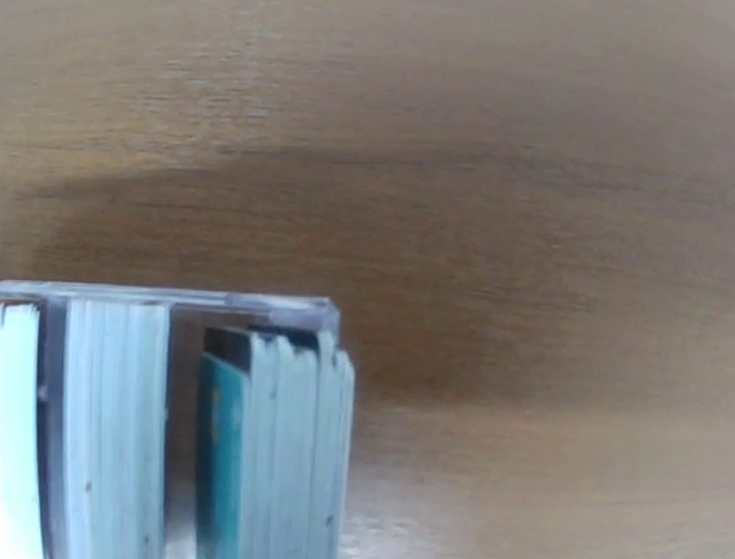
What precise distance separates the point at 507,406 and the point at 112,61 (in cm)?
17.7

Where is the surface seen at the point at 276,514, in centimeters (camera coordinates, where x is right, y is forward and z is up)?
(-1.4, 8.2, -3.8)

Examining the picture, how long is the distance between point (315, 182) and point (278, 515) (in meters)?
0.108

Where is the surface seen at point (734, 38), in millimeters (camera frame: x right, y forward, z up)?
(171, 184, 113)

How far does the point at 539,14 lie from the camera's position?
17.6 centimetres

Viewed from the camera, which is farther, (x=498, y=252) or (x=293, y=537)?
(x=498, y=252)

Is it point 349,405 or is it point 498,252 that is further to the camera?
point 498,252

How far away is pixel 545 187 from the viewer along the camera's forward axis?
171mm

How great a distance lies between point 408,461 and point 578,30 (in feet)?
0.540

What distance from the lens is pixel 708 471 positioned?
17.0cm

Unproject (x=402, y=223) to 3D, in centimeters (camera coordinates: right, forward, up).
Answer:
(1.1, 16.7, 1.7)

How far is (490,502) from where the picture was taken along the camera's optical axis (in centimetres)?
16.4

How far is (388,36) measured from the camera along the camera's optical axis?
171 mm

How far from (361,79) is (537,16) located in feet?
0.239

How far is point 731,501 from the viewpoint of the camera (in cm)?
17.0

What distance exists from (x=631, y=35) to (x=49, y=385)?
22.5cm

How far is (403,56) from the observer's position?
0.561 ft

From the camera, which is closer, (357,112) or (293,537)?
(293,537)

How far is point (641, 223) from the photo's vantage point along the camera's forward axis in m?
0.173

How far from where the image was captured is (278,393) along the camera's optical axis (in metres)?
0.084

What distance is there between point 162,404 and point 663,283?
16.4cm
